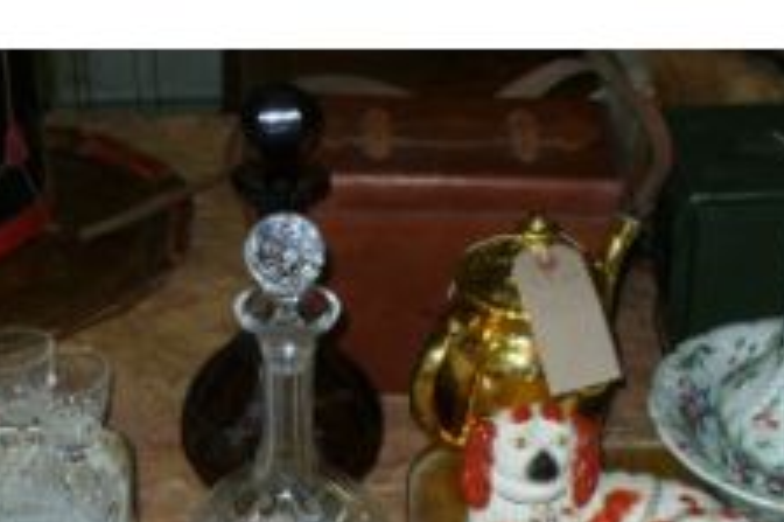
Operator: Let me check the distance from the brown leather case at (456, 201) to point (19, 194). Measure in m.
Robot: Somewhere around 0.357 m.
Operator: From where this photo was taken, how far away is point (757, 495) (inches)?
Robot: I'd estimate 71.4 in.
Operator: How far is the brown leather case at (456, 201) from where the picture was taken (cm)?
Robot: Approximately 189.5 cm.
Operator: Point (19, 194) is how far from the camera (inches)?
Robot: Point (19, 194) sits about 80.5 in away.
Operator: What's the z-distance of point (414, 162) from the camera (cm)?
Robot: About 189.6 cm from the camera.
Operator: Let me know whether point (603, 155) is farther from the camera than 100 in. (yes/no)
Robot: no
